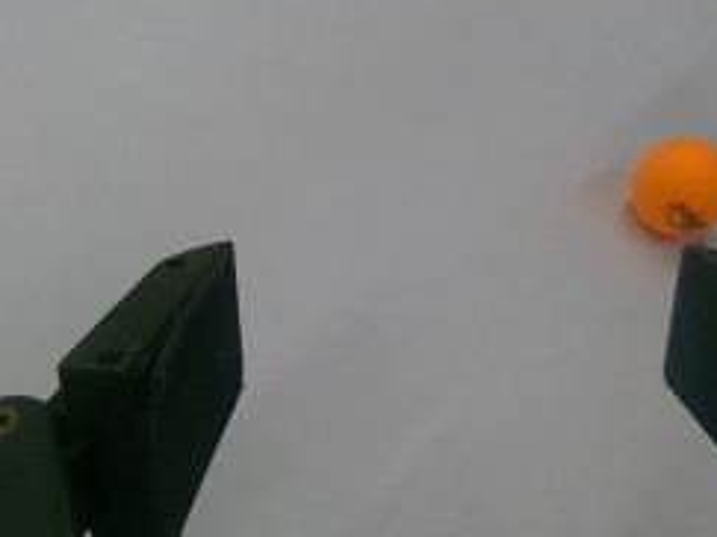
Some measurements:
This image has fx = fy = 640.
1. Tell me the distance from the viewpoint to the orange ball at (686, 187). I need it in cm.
~24.5 centimetres
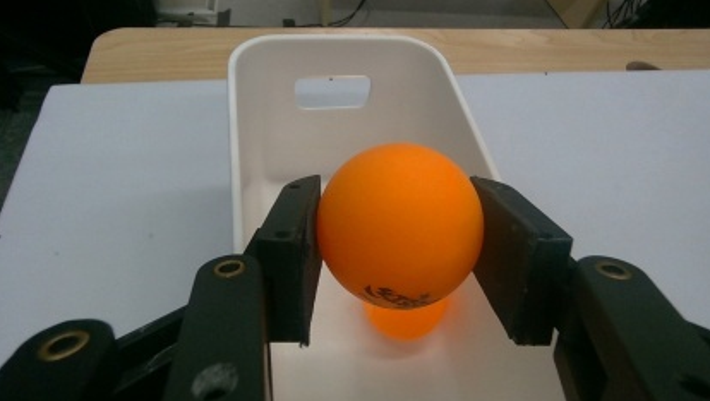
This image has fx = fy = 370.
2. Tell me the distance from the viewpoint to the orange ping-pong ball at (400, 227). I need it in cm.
~6.9 centimetres
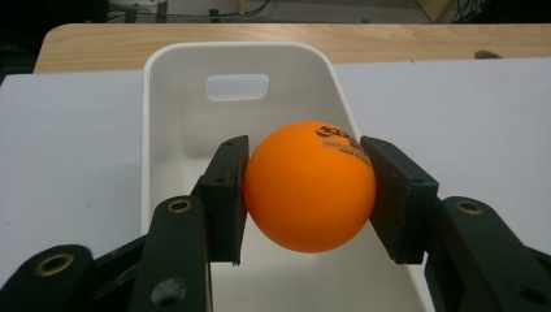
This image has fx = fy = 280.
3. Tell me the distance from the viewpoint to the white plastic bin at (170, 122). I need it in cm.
~17.9 centimetres
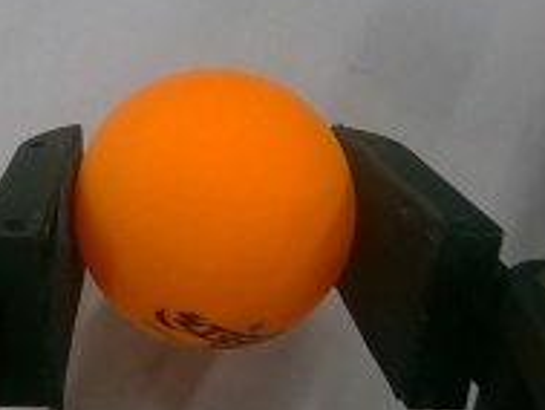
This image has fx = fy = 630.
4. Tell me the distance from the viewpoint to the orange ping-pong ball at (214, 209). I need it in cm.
~6.8 centimetres
